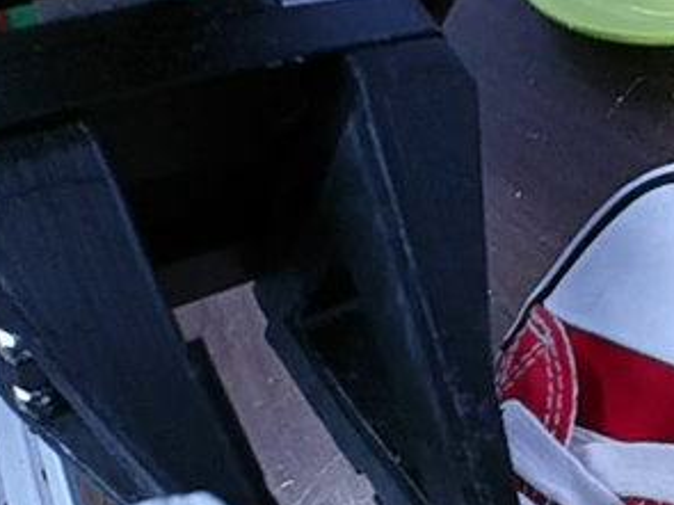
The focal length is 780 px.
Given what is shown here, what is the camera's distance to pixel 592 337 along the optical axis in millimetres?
146

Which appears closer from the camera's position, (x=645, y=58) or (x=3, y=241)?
(x=3, y=241)

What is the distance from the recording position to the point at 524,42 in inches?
10.27

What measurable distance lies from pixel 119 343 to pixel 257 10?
4.7 cm

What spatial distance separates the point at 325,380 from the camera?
13.0cm

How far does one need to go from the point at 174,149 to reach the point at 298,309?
0.041 meters

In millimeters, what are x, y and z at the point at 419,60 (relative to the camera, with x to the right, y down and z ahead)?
(11, -26, 103)

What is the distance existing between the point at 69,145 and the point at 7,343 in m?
0.036

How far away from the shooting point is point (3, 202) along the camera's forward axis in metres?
0.078

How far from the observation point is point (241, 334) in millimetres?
274

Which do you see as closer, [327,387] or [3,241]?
[3,241]

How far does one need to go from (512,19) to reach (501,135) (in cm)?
5.4

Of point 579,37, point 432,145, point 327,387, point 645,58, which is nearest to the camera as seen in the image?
point 432,145

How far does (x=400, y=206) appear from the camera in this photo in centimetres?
9.8

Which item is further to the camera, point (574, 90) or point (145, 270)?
point (574, 90)

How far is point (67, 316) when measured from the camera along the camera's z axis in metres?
0.079

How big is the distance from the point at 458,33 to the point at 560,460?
195 mm

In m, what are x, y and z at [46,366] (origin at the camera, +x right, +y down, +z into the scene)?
(-0.032, 0.012, 0.081)

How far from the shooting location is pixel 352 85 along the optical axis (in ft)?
0.326

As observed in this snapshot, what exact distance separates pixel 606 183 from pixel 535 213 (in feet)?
0.076

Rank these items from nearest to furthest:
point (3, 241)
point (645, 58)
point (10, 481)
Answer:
1. point (3, 241)
2. point (645, 58)
3. point (10, 481)

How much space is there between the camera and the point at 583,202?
0.705 ft

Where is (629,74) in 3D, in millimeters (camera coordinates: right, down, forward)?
(91, -56, 226)
